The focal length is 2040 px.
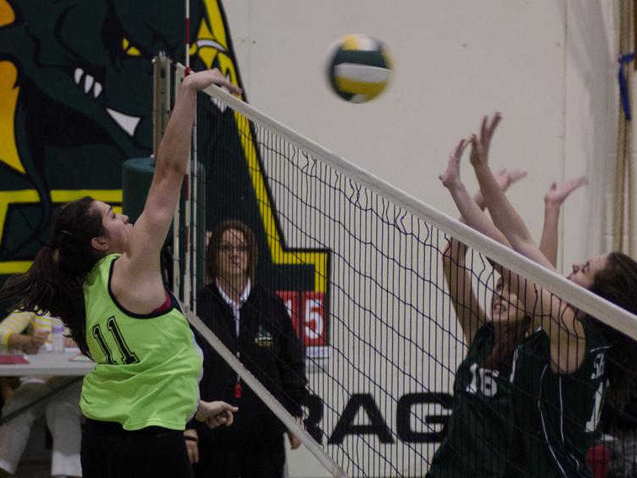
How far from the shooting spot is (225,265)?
30.1 ft

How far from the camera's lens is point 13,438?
1146cm

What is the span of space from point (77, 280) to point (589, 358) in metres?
1.77

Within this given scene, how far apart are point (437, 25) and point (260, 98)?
1227 mm

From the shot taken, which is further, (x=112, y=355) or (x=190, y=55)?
(x=190, y=55)

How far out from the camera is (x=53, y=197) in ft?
40.8

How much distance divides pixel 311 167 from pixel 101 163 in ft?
6.97

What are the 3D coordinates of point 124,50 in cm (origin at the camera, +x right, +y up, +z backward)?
(-119, 115, -1251)

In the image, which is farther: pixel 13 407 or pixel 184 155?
pixel 13 407

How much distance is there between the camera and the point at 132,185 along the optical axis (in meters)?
9.37

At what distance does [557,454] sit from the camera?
582 centimetres

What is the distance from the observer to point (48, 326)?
11681 mm

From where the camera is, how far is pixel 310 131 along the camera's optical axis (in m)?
12.7

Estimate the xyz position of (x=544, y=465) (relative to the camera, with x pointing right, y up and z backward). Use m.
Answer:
(0.65, -0.65, -5.88)

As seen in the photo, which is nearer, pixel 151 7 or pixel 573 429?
pixel 573 429

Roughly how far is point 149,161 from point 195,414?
256cm

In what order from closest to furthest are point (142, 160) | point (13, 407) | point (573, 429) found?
1. point (573, 429)
2. point (142, 160)
3. point (13, 407)

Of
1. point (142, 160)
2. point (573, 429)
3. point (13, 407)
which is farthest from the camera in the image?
point (13, 407)

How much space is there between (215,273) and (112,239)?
267cm

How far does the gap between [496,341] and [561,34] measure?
275 inches

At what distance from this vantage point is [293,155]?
36.6 feet

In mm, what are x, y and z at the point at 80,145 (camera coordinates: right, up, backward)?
(-1459, 575, -12509)

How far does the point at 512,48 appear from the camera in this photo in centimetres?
1294
